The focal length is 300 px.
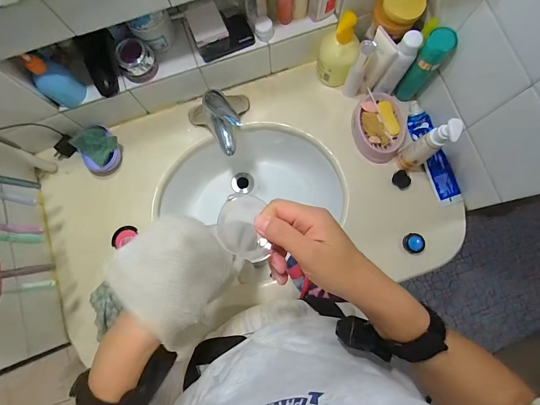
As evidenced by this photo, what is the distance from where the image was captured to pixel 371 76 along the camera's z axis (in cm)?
62.5

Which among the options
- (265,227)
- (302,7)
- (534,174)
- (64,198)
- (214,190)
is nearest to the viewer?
(265,227)

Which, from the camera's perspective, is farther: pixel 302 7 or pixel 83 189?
pixel 83 189

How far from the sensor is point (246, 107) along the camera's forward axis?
2.263 feet

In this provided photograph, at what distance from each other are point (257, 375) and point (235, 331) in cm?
12.7

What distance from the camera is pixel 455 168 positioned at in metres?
0.64

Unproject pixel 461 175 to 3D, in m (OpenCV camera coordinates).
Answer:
(0.407, -0.057, 0.631)

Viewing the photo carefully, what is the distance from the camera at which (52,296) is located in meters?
0.60

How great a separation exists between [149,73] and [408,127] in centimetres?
55.8

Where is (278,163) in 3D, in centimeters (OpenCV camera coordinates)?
(2.2, -10.3, 78.6)

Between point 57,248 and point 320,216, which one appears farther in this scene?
point 57,248

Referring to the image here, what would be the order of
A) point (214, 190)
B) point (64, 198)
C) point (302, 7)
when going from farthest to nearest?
point (214, 190) → point (64, 198) → point (302, 7)

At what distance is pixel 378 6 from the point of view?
0.55 m

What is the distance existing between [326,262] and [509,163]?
47.6cm

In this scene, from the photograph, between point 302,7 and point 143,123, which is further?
point 143,123

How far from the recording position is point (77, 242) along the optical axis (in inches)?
25.34

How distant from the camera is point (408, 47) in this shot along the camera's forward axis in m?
0.53

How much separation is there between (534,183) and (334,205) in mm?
376

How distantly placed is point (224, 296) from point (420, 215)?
45.4 cm

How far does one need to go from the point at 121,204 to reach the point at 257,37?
0.46 metres

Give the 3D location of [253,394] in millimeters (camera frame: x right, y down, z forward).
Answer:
(-15, 173, 268)

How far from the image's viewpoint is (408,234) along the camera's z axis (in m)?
0.63

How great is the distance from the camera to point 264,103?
0.70 m
